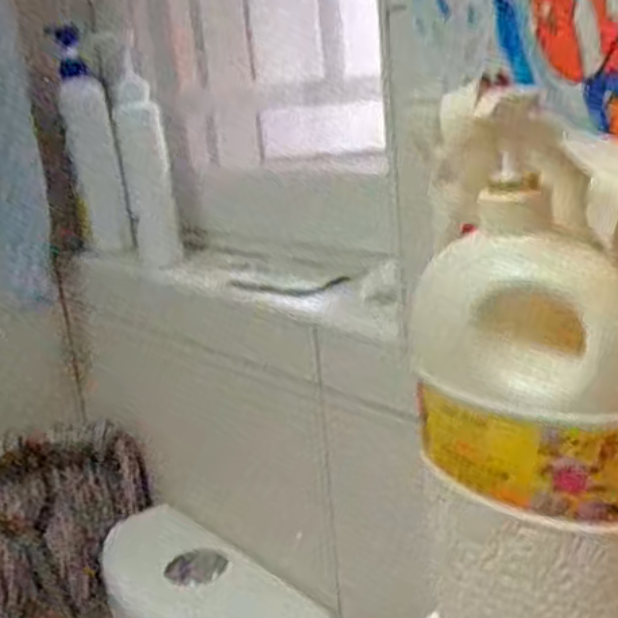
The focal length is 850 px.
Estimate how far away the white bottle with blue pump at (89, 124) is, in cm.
105.5
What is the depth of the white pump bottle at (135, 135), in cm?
93.8
